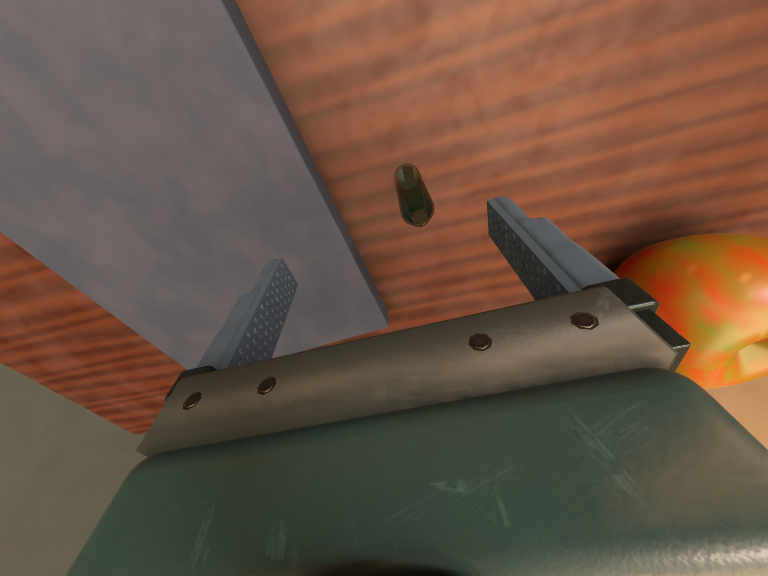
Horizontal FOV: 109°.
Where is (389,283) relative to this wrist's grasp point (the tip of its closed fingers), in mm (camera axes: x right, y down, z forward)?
(6, 18, 155)

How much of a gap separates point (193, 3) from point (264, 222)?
5.01 inches

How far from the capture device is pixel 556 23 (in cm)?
18.0

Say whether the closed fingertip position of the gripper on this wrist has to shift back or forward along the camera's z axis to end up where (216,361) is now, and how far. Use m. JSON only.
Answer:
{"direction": "back", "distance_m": 0.053}

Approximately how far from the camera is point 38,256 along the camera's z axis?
241 mm

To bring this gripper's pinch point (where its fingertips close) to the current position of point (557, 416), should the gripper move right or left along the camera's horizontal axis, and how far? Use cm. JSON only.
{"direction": "right", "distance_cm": 2.7}

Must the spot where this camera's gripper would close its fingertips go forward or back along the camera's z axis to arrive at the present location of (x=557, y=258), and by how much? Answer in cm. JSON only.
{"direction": "back", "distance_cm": 6.1}

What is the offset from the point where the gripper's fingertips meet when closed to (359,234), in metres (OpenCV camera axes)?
(-0.024, -0.029, 0.117)

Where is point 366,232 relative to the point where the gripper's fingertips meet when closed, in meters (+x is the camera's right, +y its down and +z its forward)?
(-0.017, -0.031, 0.116)

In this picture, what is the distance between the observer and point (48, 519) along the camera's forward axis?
50.01 inches

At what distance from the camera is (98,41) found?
0.158 metres

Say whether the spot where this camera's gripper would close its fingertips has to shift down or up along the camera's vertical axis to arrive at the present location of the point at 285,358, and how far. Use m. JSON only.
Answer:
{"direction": "down", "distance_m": 0.041}

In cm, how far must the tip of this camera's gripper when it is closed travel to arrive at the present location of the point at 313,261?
12.0

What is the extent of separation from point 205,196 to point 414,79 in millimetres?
178

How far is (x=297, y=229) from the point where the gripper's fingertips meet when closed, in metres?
0.113

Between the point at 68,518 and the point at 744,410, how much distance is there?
3.573 meters

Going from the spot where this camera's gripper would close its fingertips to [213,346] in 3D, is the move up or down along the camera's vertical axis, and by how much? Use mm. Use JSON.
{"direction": "down", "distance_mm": 45}

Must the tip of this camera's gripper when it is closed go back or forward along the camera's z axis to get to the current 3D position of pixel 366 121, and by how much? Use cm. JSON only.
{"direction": "forward", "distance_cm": 6.0}

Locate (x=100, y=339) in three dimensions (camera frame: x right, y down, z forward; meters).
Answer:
(-0.355, 0.064, 0.346)

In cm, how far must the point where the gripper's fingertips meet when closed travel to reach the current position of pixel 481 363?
10.5
